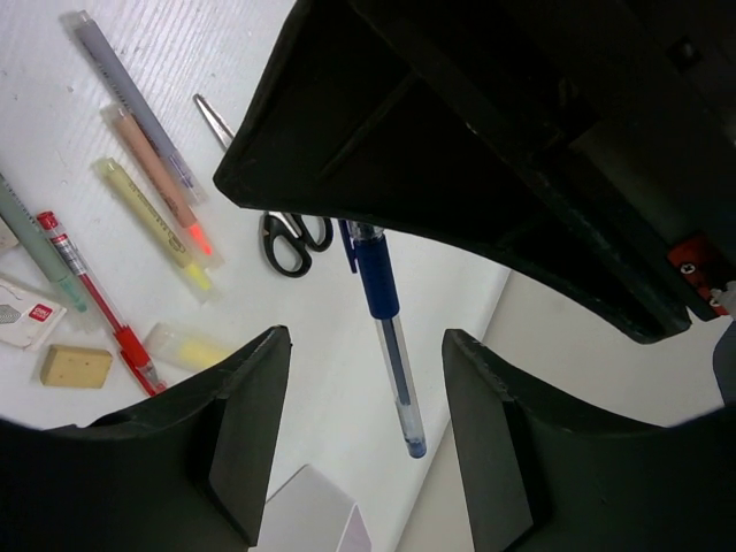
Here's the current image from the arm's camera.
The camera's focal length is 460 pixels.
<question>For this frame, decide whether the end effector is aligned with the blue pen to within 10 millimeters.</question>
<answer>no</answer>
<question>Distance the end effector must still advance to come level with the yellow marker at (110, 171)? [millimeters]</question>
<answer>around 126 millimeters</answer>
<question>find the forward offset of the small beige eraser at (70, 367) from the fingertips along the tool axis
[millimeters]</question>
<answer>around 48 millimeters</answer>
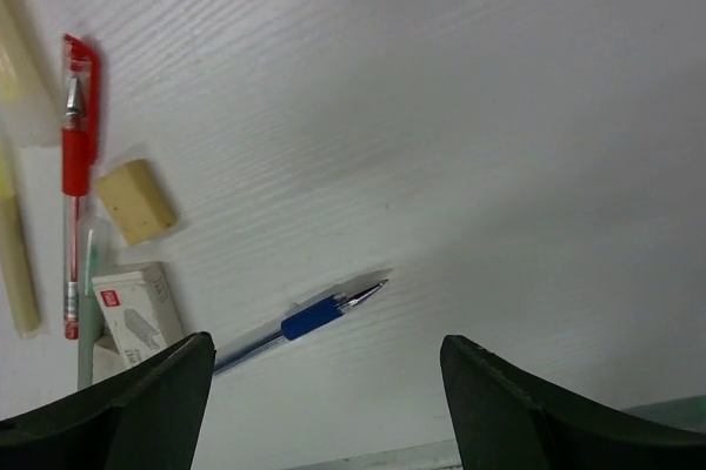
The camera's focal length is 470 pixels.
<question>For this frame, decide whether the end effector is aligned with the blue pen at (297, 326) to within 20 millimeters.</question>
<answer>no</answer>
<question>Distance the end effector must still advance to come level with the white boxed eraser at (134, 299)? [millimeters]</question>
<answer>around 51 millimeters</answer>
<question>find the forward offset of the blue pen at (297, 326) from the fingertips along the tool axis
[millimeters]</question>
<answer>around 39 millimeters</answer>
